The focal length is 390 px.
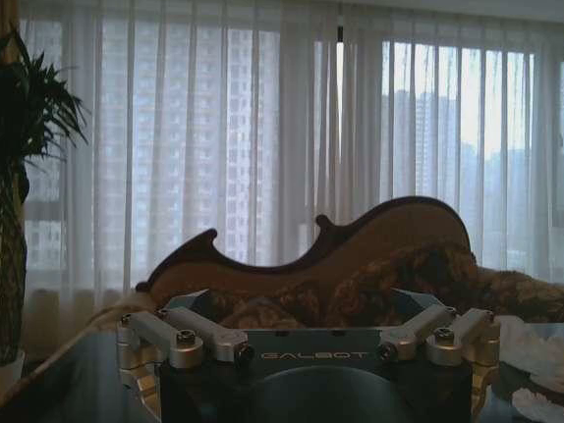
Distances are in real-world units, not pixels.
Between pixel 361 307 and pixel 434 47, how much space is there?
1984mm

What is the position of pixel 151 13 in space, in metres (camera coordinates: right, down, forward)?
(-0.802, -1.224, 2.362)

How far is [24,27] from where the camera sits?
2.259 metres

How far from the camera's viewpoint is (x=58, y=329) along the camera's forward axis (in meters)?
2.334

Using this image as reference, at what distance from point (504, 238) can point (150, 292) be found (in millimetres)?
2380

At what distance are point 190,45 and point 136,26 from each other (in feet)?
1.113

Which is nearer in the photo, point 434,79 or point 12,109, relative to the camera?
point 12,109

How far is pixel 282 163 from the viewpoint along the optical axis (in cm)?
249.2

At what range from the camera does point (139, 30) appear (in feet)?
7.721

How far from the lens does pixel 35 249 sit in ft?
7.616

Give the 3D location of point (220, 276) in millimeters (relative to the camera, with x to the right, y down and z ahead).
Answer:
(-286, 300, 1808)

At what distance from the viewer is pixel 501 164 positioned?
2727 mm

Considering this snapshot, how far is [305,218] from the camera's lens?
8.284 ft

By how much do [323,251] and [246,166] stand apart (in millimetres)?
832

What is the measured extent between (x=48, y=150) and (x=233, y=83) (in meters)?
1.183

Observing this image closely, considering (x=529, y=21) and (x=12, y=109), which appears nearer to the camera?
(x=12, y=109)

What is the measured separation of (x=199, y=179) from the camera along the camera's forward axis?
2418 mm

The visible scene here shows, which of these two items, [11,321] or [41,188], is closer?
[11,321]

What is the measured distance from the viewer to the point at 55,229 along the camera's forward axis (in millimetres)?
2330

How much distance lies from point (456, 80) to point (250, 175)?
158.8cm

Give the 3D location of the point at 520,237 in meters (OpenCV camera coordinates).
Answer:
(1.696, 0.182, 2.751)
